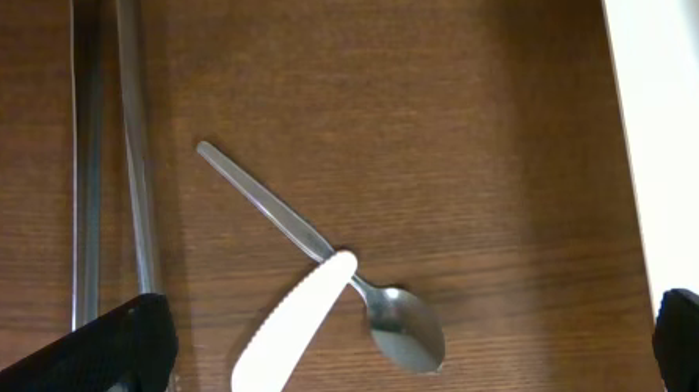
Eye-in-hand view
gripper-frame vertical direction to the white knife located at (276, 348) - down
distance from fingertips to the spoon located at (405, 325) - 13 cm
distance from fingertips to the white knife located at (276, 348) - 15 cm
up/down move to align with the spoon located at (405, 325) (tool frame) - 9 cm down
